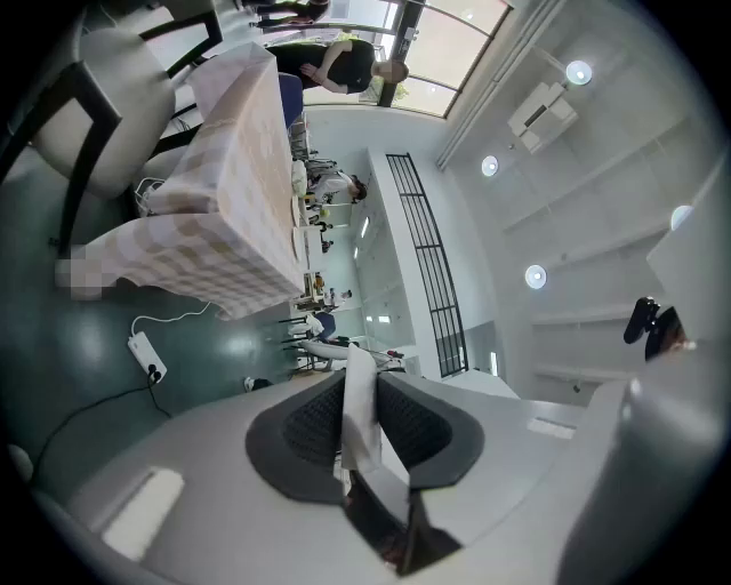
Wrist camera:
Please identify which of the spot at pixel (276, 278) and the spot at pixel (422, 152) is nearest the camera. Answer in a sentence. The spot at pixel (276, 278) is closer to the camera.
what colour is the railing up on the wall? the railing is black.
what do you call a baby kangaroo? a joey
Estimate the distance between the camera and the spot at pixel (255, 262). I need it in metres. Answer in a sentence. I'd say 0.31 m.
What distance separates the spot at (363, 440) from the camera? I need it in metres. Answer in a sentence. I'd estimate 0.07 m.
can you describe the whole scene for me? it's a sideways fisheye view of a big, bright room with white walls, round ceiling lights and large windows. there's a table with a checked cloth and some chairs, and a few people are further back. a dark gripper is in the foreground, holding something white over a pale surface.
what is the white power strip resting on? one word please floor
